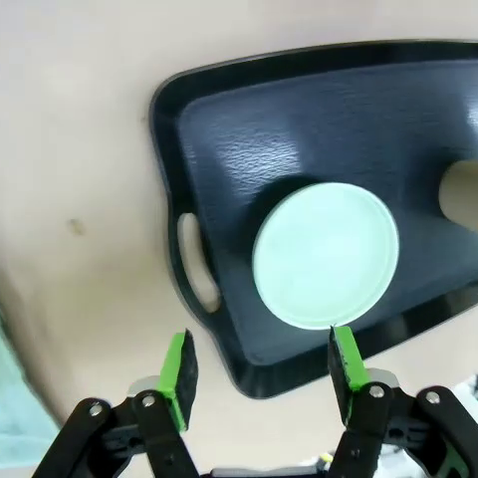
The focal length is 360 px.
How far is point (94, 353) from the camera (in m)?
0.286
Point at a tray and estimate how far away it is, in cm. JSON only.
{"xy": [356, 120], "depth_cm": 30.0}
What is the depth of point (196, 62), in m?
0.251
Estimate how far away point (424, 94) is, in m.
0.313
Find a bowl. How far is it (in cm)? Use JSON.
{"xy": [326, 254], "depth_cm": 27.6}
